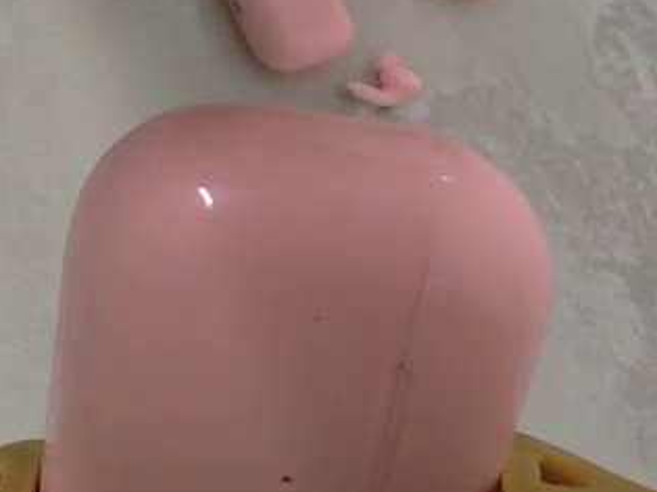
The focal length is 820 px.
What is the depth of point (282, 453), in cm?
7.0
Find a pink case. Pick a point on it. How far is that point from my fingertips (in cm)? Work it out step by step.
Where the fingertips would meet: at (263, 480), depth ≈ 9.4 cm
Pink case: at (307, 299), depth ≈ 6.7 cm
Forward = object depth − fingertip depth = 6.7 − 9.4 = -2.7 cm
Right of the fingertips ≈ 0.3 cm
Down from the fingertips ≈ -2.5 cm
Distance = √(forward² + right² + down²) = √((-2.7)² + 0.3² + (-2.5)²) = 3.7 cm
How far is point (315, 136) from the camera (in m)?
0.070
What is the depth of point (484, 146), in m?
0.358
